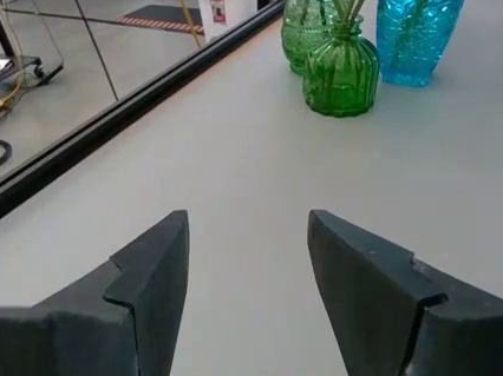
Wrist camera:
Can I get the width of the green vase @ x=341, y=76 (m)? Around 0.062 metres.
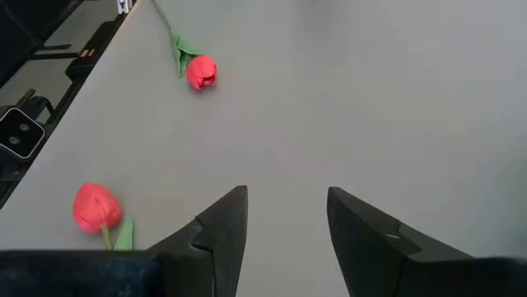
Can I get the width of the red tulip @ x=202, y=69 (m)? Around 0.038 metres.
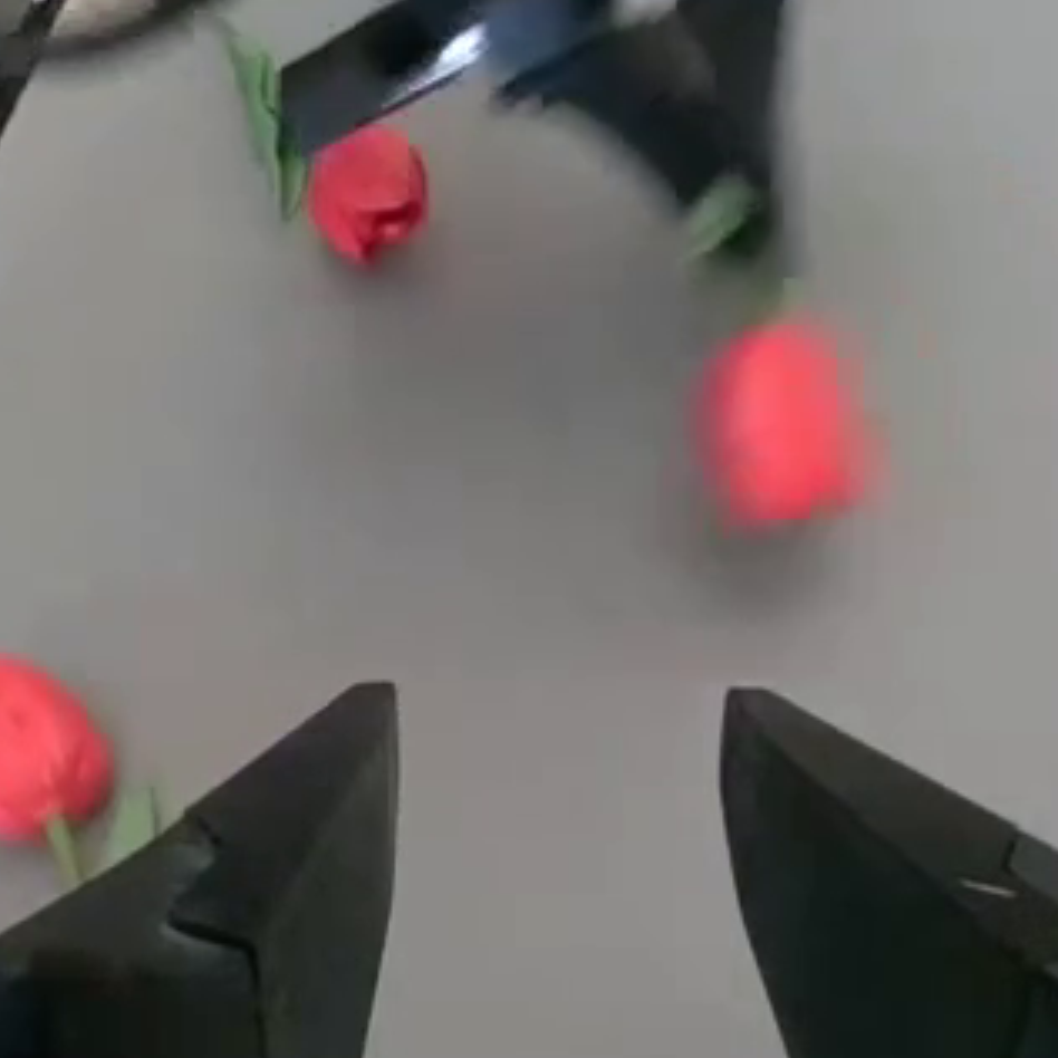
Can I get the width of the red tulip bloom @ x=785, y=446 (m)? Around 0.031 metres.
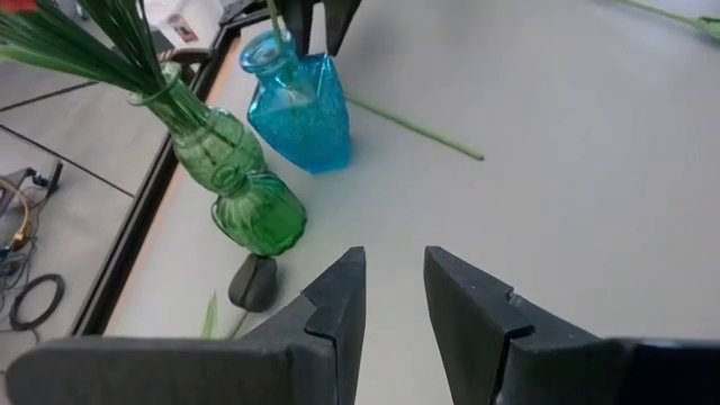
Can I get the width of the blue vase @ x=298, y=119 (m)? Around 0.080 metres.
